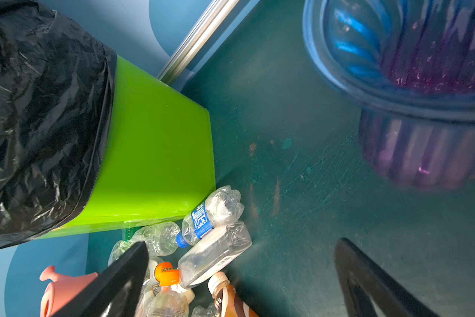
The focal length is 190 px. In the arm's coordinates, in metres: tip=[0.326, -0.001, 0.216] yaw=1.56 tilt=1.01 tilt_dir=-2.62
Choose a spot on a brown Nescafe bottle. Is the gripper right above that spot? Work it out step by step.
Brown Nescafe bottle: at (236, 313)
Spot straight below the gripper: (332, 227)
Gap right in the picture ≈ -0.133 m
Gap up in the picture ≈ -0.104 m
Picture right, in the arm's axes = (cos(yaw), sin(yaw)) = (cos(1.56), sin(1.56)) = (0.011, 1.000)
Picture up, in the arm's axes = (-sin(yaw), cos(yaw)) = (-1.000, 0.011)
Move = gap right × picture right + gap up × picture up = -0.133 × (0.011, 1.000) + (-0.104) × (-1.000, 0.011) = (0.103, -0.134) m
Goal = tip + move = (0.326, -0.001) + (0.103, -0.134) = (0.429, -0.135) m
Distance to move = √(0.103² + (-0.134)²) = 0.169 m
Lined up (within 0.02 m)? 0.169 ≥ 0.02, so no
